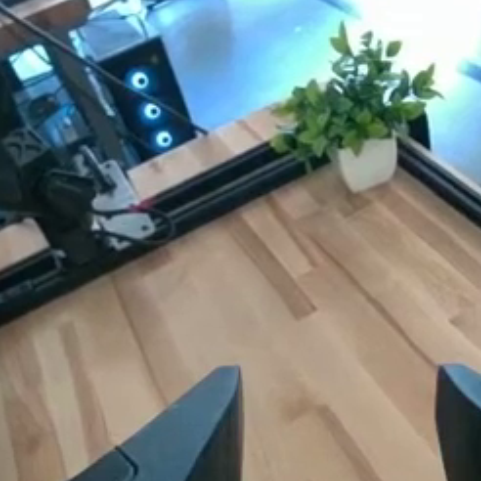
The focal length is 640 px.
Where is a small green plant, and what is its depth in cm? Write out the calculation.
Location: (350, 110)
Endpoints: (316, 158), (400, 47)
Size in the image = √((400 − 316)² + (158 − 47)²) = 139 px
Physical size ≈ 14.6 cm
Distance = focal length × physical size ÷ size in the image = 640 × 14.6 ÷ 139 = 67.2 cm
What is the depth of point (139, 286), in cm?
69.4
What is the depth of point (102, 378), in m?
0.611
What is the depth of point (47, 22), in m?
1.479
